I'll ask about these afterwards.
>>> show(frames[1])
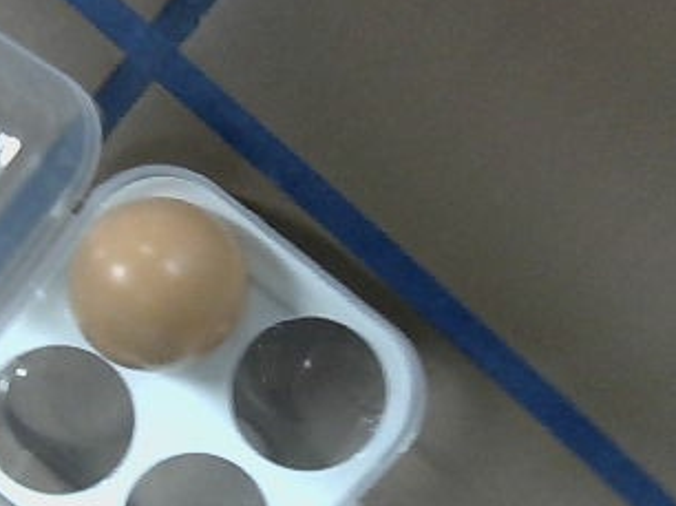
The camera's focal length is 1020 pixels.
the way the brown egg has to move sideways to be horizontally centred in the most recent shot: right.
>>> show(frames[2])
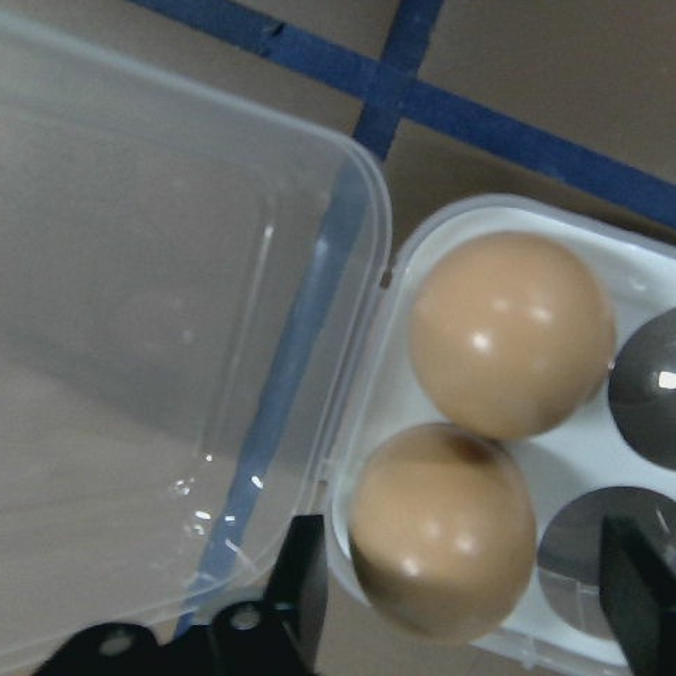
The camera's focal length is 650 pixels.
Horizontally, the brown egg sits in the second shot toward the right.
